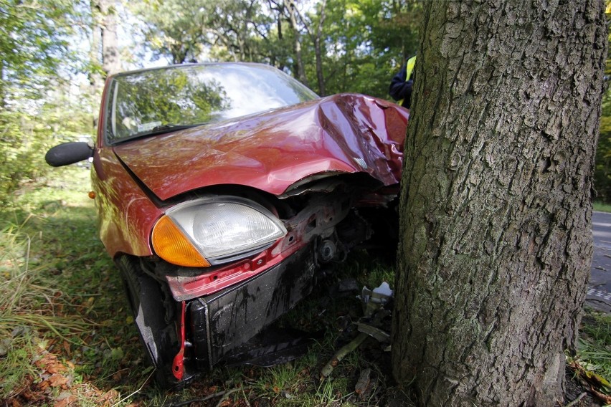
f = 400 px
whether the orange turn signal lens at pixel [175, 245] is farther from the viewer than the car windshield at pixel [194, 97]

no

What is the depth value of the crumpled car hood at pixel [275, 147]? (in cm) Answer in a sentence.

The crumpled car hood at pixel [275, 147] has a depth from the camera of 145.0 cm.

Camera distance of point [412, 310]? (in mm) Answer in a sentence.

The z-distance from the camera to point [412, 310] is 1291 mm.

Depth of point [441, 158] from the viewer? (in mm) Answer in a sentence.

From the lens, point [441, 158] is about 1181 mm away.

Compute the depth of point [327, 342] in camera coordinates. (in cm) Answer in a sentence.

Relative to the camera, point [327, 342] sits at a depth of 163.6 cm.

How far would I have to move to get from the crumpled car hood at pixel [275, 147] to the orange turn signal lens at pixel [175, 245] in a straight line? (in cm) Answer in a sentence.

As the crow flies, the crumpled car hood at pixel [275, 147] to the orange turn signal lens at pixel [175, 245] is 50.3 cm.

